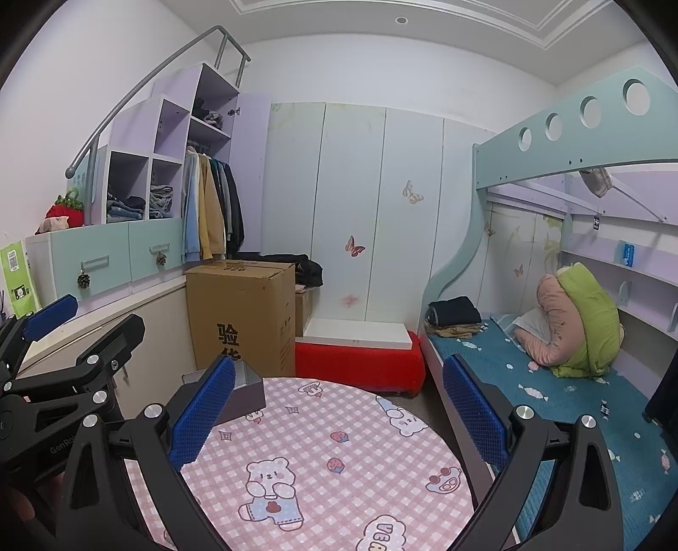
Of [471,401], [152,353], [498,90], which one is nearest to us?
[471,401]

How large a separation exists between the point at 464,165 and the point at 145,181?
1.82 meters

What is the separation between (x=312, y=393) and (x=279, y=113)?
1.72 m

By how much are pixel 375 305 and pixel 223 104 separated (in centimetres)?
178.5

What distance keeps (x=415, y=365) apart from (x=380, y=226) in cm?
88.4

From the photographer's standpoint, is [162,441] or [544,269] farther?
[544,269]

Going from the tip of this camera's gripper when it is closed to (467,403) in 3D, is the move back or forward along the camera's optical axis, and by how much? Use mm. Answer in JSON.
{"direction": "back", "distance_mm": 45}

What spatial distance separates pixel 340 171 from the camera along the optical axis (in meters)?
1.56

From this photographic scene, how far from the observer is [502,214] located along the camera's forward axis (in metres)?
1.53

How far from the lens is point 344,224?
5.383ft

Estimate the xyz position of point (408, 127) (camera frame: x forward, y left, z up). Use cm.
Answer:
(145.6, -44.7, 102.8)

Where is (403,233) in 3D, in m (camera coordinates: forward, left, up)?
(1.630, -0.404, 0.324)

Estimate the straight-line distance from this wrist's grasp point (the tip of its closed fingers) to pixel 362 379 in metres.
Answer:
1.46

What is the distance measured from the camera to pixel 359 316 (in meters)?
1.78

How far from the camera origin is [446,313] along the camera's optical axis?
1.47 meters

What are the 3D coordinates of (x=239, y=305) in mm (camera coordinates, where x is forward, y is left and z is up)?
(1025, 416, -89)

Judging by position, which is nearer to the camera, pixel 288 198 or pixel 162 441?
pixel 162 441

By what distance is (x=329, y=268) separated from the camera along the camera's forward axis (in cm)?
171.4

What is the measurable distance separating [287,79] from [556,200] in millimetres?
2172

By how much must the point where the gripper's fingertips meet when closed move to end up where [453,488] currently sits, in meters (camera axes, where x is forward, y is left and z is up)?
(0.148, -0.169, -0.271)

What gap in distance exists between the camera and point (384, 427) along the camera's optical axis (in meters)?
0.43

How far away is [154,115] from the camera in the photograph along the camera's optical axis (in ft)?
2.45

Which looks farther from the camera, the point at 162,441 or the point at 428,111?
the point at 428,111

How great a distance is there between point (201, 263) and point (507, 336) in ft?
6.17

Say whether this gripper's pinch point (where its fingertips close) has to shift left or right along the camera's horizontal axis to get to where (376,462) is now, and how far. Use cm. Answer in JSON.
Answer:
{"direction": "right", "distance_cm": 5.6}

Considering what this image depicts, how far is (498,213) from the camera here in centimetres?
153.0

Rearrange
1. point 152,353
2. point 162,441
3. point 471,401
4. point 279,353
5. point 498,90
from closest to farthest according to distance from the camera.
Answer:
point 162,441
point 471,401
point 152,353
point 279,353
point 498,90
